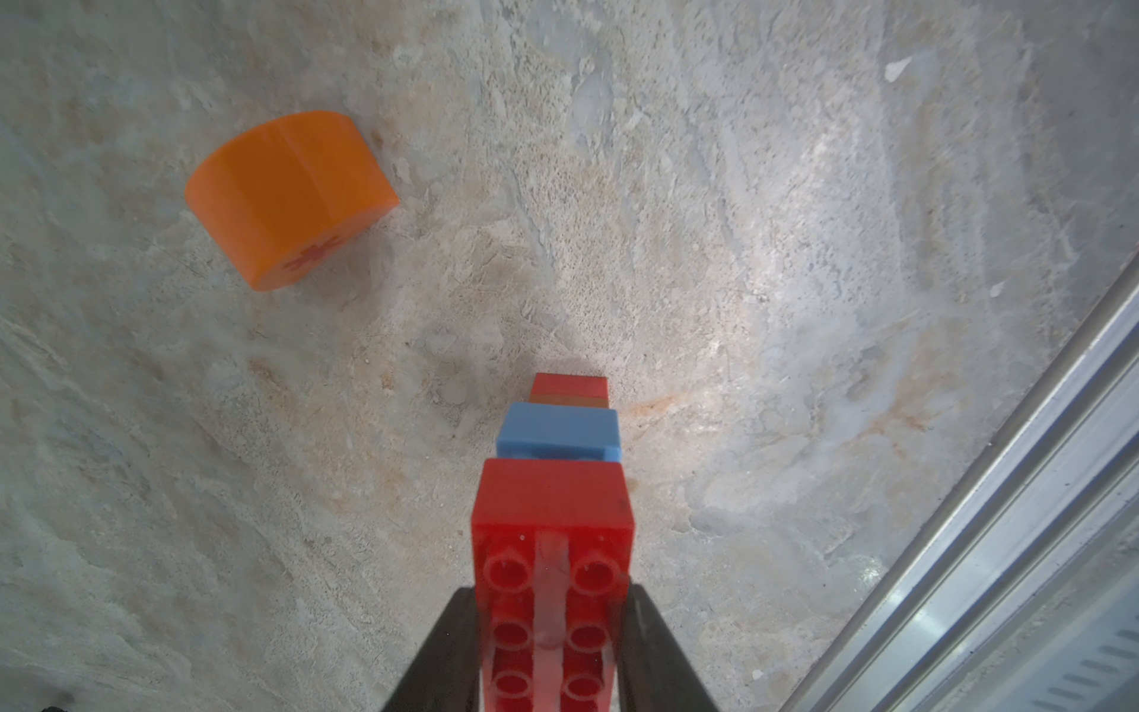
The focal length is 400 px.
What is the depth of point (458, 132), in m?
0.138
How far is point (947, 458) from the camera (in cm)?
17.0
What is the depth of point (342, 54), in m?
0.132
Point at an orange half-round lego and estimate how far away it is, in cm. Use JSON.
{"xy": [290, 188], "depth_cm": 12.2}
